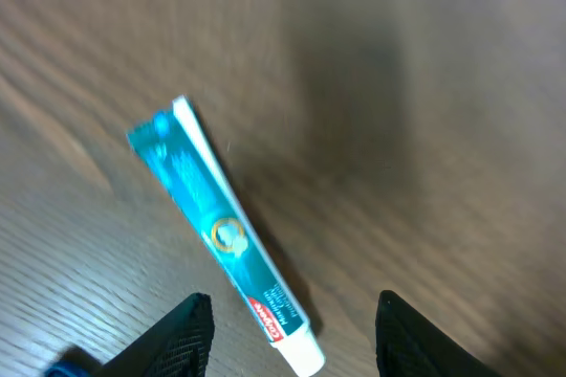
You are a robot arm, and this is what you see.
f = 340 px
Query: is the small toothpaste located at 168,141 more right than the gripper fingers
Result: Nope
Query: Find the depth of the small toothpaste located at 168,141.
Result: 16.4 cm
Query: Estimate the vertical offset, in the tool frame, from the end-effector axis to the small toothpaste located at 168,141.
Result: 2.1 cm up
